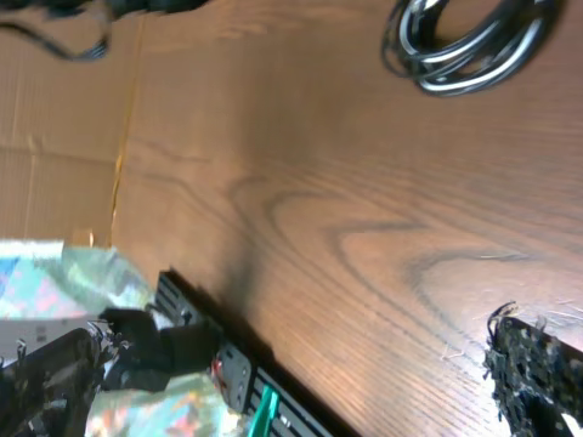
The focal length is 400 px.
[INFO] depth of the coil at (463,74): 29.0 centimetres
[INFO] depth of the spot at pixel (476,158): 29.1 centimetres
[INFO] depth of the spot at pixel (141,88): 85.1 centimetres
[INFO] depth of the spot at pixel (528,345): 8.2 centimetres
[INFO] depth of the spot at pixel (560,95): 25.3 centimetres
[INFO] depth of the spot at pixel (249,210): 51.0 centimetres
